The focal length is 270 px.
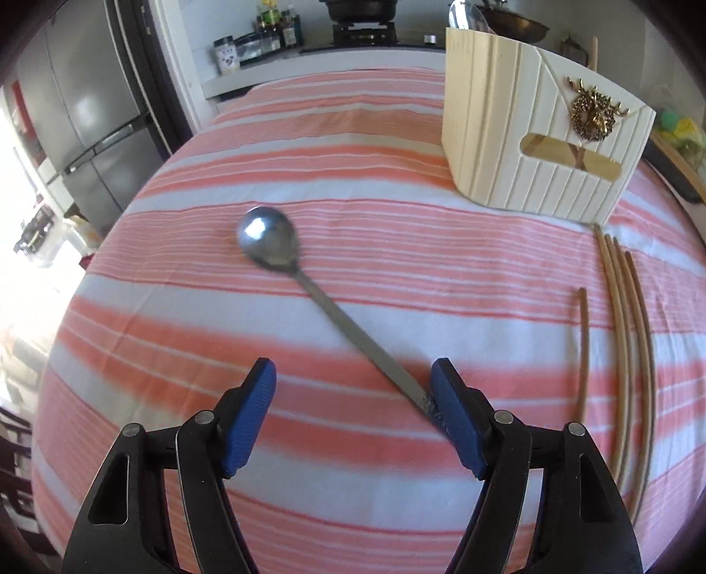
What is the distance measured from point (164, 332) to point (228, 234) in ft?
0.27

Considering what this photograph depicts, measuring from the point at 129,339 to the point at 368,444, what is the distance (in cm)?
16.8

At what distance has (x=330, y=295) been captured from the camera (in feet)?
0.48

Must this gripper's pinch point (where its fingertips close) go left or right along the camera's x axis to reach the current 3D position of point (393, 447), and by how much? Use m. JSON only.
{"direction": "right", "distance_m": 0.019}

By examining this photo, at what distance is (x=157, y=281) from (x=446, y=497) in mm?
223

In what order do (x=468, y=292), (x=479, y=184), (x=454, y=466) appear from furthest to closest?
(x=479, y=184) → (x=468, y=292) → (x=454, y=466)

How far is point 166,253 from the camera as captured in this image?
0.598ft

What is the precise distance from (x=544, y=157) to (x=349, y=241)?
146 mm

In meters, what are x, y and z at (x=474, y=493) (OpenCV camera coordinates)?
(0.053, 0.086, 0.084)

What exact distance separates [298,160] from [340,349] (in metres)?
0.18

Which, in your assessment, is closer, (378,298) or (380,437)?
(380,437)

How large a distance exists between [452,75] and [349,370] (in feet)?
0.74

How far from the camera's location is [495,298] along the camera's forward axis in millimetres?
135

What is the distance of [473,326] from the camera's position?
0.421 ft

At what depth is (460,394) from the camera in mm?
87

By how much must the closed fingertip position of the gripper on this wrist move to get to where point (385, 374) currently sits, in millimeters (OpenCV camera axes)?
(16, 3, -10)

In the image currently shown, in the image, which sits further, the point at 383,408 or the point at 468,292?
the point at 468,292

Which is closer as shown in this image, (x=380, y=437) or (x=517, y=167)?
(x=380, y=437)

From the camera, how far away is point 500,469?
0.168 ft

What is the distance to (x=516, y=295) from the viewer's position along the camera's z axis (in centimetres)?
13.4

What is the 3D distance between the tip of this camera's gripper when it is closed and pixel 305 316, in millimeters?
34

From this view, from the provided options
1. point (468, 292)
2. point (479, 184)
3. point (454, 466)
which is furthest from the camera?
point (479, 184)

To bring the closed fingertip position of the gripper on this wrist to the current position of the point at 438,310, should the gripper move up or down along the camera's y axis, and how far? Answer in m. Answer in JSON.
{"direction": "up", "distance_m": 0.025}

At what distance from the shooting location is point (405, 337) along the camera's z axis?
0.13m

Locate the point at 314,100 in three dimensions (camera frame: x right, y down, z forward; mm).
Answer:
(-54, -289, 336)

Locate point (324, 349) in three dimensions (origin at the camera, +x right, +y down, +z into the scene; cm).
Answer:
(-1.3, 2.8, 13.0)

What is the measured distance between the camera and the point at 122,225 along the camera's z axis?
22.3 cm
